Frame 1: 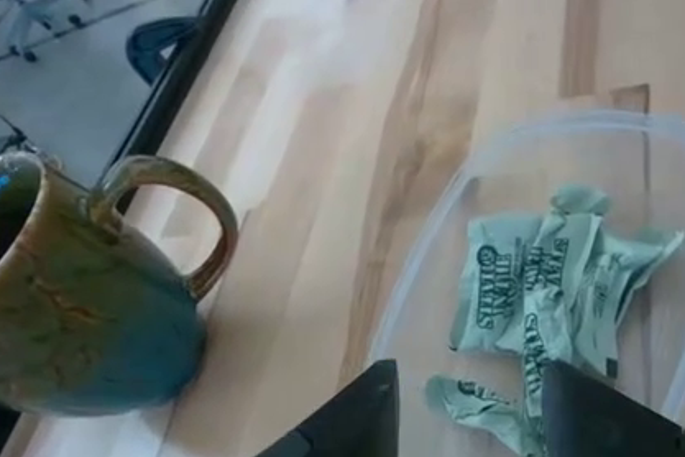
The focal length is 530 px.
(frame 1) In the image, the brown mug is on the left.
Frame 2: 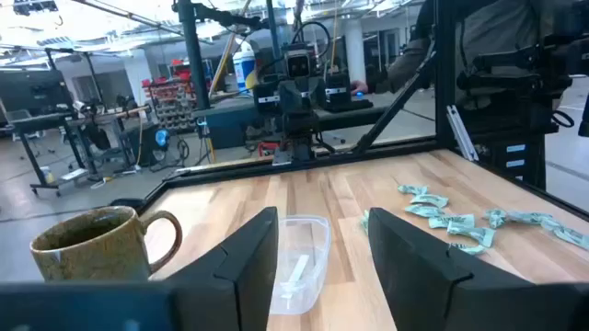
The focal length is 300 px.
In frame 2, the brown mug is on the left.
